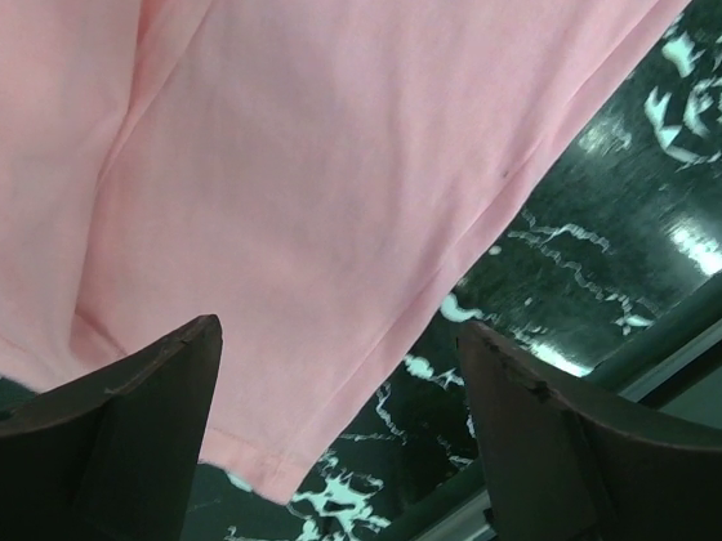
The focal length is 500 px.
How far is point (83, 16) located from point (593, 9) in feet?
0.56

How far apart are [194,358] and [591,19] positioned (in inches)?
6.50

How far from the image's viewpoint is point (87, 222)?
0.20m

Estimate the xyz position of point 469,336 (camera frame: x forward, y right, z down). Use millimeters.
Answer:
(144, 31, 19)

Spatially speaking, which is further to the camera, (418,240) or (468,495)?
(468,495)

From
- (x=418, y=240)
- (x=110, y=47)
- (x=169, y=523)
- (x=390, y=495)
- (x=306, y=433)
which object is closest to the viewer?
(x=169, y=523)

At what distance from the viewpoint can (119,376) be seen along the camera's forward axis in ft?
0.31

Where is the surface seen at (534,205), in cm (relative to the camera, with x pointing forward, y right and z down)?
(20.0, 6.8, -2.6)

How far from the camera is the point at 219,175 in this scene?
7.45 inches

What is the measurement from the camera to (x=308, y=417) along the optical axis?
24.3 cm

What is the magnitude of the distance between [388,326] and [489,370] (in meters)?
0.10

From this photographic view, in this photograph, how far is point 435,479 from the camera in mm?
266

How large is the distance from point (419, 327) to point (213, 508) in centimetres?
15.9

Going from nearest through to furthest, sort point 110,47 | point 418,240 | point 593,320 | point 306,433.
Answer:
point 110,47, point 418,240, point 593,320, point 306,433

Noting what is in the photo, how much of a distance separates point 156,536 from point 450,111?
0.16 m

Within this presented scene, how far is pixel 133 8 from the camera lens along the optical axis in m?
0.16

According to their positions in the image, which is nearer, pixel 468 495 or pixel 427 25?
pixel 427 25

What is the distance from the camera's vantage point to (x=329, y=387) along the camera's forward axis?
0.23m

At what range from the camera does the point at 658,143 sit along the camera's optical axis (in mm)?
191

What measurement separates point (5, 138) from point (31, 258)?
49 mm

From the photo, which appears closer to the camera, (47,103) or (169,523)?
(169,523)

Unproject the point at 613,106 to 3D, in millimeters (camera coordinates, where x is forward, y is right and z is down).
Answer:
(184, 92, -60)

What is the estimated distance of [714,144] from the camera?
19.1cm
